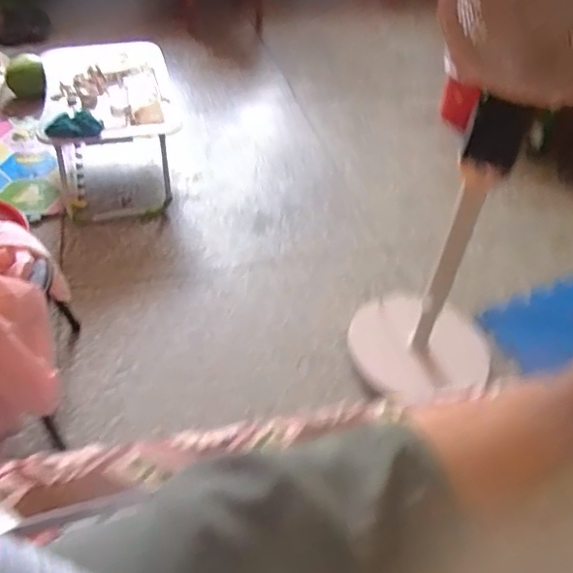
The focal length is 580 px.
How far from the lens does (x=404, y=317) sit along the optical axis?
1.392 m

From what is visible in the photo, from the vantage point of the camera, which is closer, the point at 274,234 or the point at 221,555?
the point at 221,555

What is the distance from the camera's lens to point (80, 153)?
1.629 metres

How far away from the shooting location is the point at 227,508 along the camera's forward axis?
0.469 m

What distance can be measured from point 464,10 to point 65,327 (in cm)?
104.2

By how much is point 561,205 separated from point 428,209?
0.396 metres

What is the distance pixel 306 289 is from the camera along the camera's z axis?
140.7 centimetres

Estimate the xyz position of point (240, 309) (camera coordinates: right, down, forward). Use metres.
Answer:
(-0.110, 0.048, 1.361)

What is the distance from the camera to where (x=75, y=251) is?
1481 millimetres

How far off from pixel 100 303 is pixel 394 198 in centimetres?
91.7

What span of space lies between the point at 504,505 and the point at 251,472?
24.7cm

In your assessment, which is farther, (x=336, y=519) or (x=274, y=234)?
(x=274, y=234)

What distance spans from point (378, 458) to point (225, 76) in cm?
188.9

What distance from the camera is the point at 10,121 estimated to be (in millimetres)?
1803

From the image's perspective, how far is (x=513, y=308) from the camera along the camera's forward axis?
1.447 m

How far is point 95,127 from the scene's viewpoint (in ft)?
4.610

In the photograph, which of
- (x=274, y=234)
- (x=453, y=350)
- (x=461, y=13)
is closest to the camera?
(x=461, y=13)

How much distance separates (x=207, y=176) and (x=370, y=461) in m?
1.282

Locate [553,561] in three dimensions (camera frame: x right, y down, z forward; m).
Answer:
(0.230, 0.236, 0.557)

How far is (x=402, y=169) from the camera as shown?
74.57 inches

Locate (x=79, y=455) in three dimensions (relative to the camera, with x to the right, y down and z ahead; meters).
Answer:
(-0.215, 0.171, 0.609)

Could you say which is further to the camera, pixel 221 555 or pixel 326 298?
pixel 326 298

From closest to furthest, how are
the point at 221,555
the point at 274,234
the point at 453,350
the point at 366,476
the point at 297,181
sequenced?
the point at 221,555 < the point at 366,476 < the point at 453,350 < the point at 274,234 < the point at 297,181
